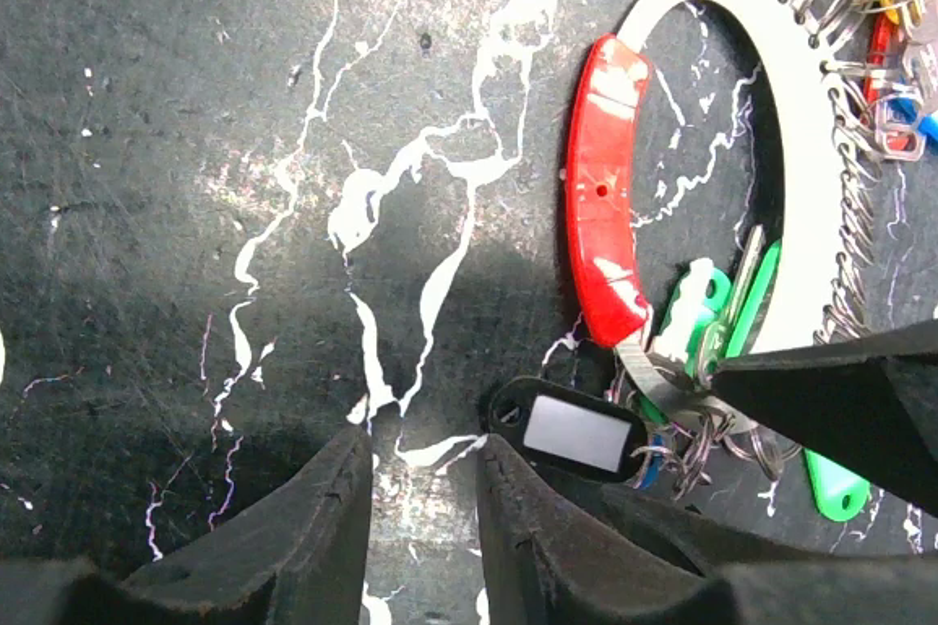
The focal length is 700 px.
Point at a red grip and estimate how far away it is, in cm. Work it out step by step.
Position in the image: (614, 81)
Edge pixels: (607, 346), (609, 36)
Size in pixels = sqrt((609 - 607)^2 + (346 - 36)^2) = 310 px
Actual size: about 8.2 cm
Distance = focal length * actual size / size in pixels = 700 * 8.2 / 310 = 18.5 cm
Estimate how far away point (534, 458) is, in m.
0.189
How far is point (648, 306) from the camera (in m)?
0.193
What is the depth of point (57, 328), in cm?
15.1
